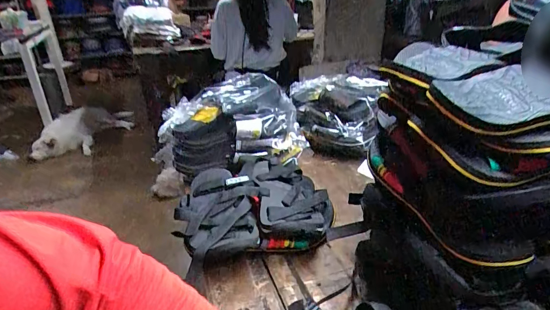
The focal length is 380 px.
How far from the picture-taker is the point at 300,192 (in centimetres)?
64.6

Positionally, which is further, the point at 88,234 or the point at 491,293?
the point at 491,293

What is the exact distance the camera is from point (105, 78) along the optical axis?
2295 millimetres

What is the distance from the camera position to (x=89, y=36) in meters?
2.021

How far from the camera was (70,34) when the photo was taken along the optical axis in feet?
7.216

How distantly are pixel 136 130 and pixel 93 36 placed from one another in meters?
0.559

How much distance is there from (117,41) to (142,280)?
5.888ft

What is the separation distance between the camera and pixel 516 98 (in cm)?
35.7

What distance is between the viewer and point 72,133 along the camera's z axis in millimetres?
1900

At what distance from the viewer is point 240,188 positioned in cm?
63.9

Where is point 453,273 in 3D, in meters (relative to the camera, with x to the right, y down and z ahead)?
(0.195, 0.130, 0.412)

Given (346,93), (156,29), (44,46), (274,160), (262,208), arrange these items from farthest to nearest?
(44,46)
(156,29)
(346,93)
(274,160)
(262,208)

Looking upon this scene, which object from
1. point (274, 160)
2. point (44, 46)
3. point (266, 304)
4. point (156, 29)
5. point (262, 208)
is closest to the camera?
point (266, 304)

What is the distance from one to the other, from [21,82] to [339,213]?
1.876 meters

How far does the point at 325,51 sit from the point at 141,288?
5.155 ft

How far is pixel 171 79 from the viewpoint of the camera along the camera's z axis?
1.733 metres

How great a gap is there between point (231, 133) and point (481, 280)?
48.1 centimetres

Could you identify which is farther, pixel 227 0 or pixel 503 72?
pixel 227 0

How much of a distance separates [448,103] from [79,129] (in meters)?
1.963

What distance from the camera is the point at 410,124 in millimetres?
404

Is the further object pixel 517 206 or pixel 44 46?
pixel 44 46

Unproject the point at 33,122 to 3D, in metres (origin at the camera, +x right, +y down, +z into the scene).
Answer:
(-1.223, -0.165, 1.906)

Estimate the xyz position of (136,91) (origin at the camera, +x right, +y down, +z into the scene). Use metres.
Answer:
(-0.803, -0.371, 2.192)
